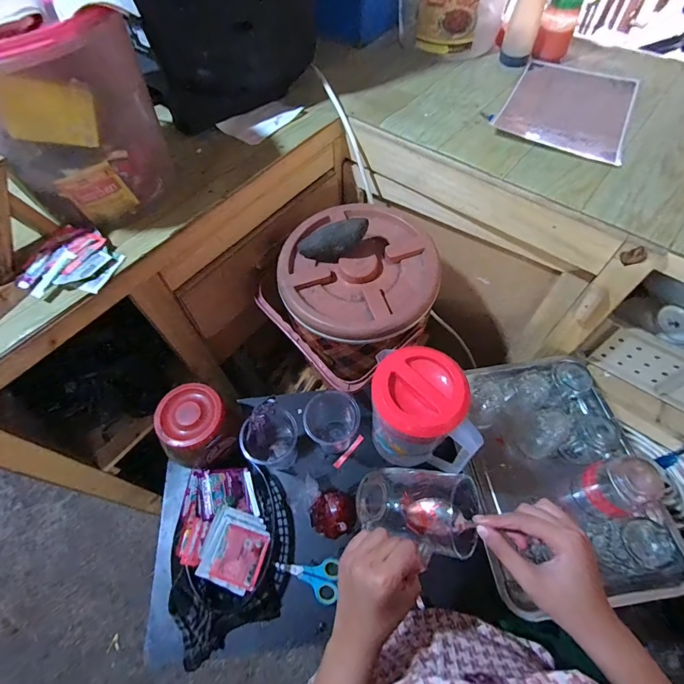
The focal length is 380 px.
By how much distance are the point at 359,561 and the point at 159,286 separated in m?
0.484

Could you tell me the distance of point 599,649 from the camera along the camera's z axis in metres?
0.301

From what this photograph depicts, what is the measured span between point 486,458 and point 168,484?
55.3cm

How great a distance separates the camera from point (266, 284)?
28.67 inches

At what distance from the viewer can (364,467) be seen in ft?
2.168

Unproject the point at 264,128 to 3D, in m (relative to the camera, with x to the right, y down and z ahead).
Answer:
(-0.142, -0.394, 0.694)

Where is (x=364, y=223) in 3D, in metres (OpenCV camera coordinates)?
(0.037, -0.191, 0.605)

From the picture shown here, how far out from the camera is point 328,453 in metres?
0.674

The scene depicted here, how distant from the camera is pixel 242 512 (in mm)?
601

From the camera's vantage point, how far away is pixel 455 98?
2.355 feet

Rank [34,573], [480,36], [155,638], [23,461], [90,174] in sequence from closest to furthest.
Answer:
[90,174] → [23,461] → [480,36] → [155,638] → [34,573]

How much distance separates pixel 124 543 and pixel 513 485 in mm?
1209

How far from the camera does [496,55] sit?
2.570 ft

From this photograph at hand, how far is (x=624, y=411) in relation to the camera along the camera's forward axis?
749mm

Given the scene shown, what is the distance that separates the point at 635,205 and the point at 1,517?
1863 mm

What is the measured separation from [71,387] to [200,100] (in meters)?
0.534

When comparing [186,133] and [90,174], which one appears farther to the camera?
[186,133]

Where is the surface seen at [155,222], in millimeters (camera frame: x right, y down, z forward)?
(-287, -184, 578)

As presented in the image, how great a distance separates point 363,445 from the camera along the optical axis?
682 millimetres

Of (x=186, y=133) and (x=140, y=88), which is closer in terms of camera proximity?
(x=140, y=88)

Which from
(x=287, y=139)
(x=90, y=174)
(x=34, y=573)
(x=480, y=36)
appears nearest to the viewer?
(x=90, y=174)

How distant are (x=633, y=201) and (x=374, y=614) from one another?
0.640m

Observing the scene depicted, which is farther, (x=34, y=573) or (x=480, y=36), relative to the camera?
(x=34, y=573)
